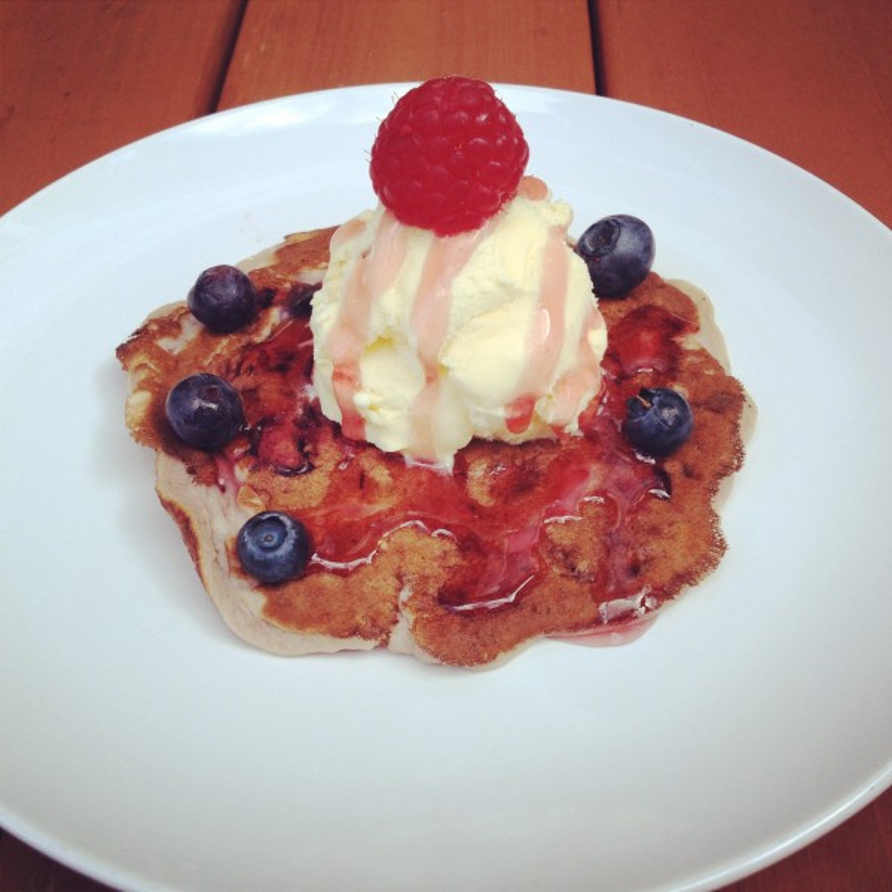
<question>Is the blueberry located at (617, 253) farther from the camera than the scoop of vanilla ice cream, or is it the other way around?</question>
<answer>the blueberry</answer>
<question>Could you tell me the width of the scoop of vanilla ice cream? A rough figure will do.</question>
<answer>5 cm</answer>
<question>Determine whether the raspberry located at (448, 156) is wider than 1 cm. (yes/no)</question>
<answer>yes</answer>
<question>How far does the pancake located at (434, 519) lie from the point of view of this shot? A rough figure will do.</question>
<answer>24 cm</answer>
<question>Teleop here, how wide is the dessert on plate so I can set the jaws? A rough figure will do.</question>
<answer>11 cm</answer>
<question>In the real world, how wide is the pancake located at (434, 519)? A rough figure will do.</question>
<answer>10 cm</answer>
